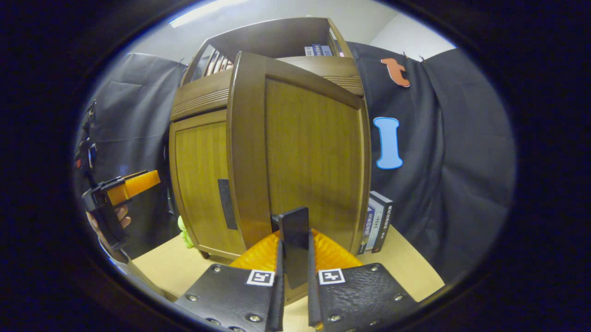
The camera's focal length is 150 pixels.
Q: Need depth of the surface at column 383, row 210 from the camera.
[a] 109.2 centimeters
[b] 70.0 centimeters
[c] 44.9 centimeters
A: [c] 44.9 centimeters
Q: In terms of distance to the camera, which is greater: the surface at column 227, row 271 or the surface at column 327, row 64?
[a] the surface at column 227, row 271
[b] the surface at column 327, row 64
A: [b] the surface at column 327, row 64
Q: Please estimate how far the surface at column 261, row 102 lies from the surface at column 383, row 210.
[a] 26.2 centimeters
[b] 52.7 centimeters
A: [b] 52.7 centimeters
